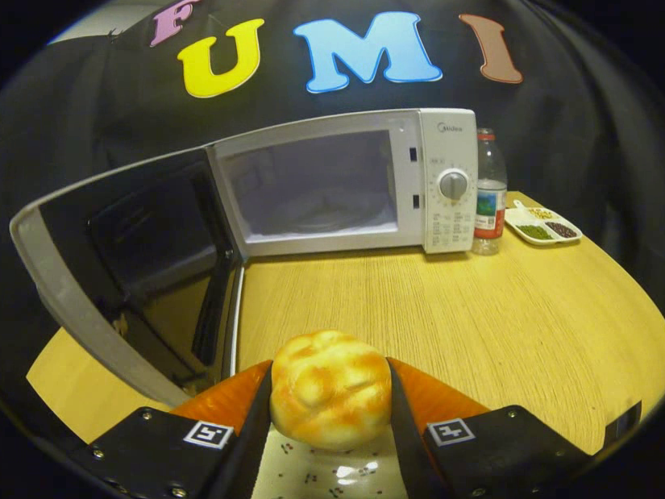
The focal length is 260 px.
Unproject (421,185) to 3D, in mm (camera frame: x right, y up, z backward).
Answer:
(116, 97, -322)

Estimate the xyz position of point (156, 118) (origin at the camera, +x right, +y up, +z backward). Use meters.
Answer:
(-0.585, 0.515, -0.631)

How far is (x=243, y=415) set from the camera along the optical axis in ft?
0.26

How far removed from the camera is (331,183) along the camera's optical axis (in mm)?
360

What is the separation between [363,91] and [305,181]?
0.41 m

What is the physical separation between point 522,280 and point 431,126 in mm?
259

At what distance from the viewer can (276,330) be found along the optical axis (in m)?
0.29

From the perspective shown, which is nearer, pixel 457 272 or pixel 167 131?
pixel 457 272

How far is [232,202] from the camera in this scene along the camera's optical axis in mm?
384

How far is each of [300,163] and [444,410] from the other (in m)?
0.35

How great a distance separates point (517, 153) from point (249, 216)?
2.264 ft

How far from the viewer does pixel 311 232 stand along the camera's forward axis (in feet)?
1.35

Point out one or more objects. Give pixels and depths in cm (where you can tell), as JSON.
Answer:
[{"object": "plastic bottle", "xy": [490, 193], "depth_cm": 32.3}, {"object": "white plate", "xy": [332, 488]}, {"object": "small white divided dish", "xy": [544, 226], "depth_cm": 38.1}, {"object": "wooden table", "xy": [493, 322], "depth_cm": 24.4}, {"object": "white microwave", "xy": [449, 181], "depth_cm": 30.8}, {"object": "golden bread bun", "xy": [330, 388], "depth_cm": 9.9}]

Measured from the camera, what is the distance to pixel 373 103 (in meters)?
0.57

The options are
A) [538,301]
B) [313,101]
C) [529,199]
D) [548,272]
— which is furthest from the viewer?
[313,101]

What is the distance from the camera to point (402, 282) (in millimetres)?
335

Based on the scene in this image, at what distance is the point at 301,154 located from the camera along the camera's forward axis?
0.33 metres

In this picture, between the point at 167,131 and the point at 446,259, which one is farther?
the point at 167,131
